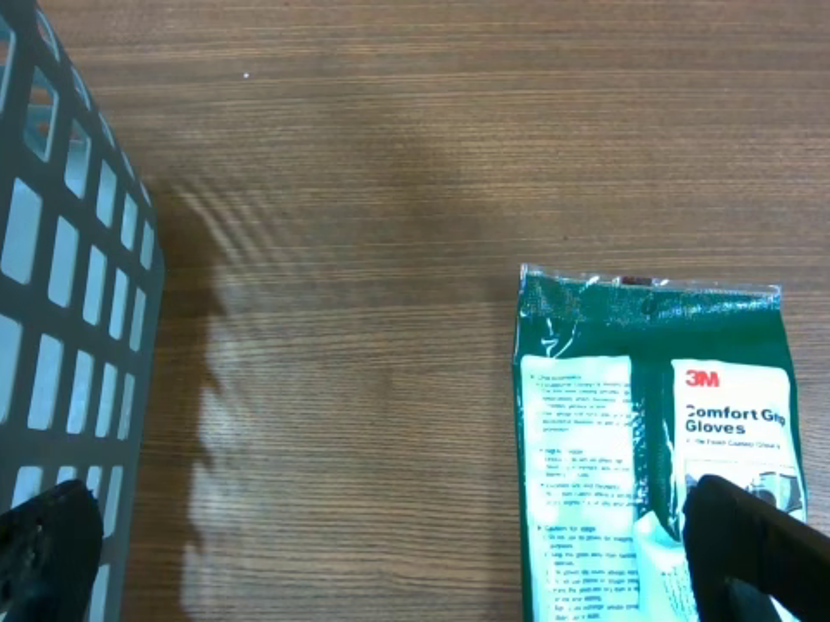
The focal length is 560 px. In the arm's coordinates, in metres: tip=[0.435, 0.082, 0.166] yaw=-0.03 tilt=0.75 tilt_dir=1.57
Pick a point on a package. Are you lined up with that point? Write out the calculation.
Package: at (652, 363)
Spot straight below the gripper: (399, 491)
Gap right in the picture ~ 0.120 m
Gap up in the picture ~ 0.060 m
Picture right, in the arm's axes = (cos(yaw), sin(yaw)) = (cos(-0.03), sin(-0.03)) = (1.000, -0.030)
Picture up, in the arm's axes = (-sin(yaw), cos(yaw)) = (0.030, 1.000)
Move = gap right * picture right + gap up * picture up = 0.120 * (1.000, -0.030) + 0.060 * (0.030, 1.000) = (0.122, 0.056) m
Goal = tip + move = (0.435, 0.082) + (0.122, 0.056) = (0.557, 0.138) m
Distance to move = sqrt(0.122**2 + 0.056**2) = 0.134 m
Lined up (within 0.02 m)? 0.134 >= 0.02, so no
